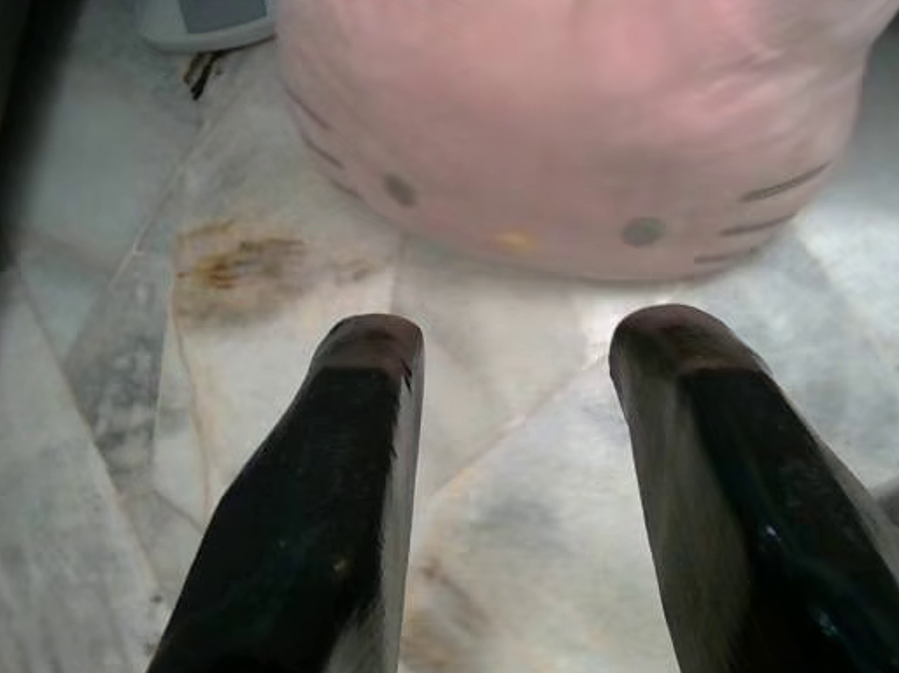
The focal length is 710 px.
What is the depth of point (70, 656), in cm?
72.2
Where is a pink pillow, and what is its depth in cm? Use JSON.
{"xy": [608, 63], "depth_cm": 40.9}
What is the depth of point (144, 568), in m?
0.708
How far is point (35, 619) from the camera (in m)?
0.737
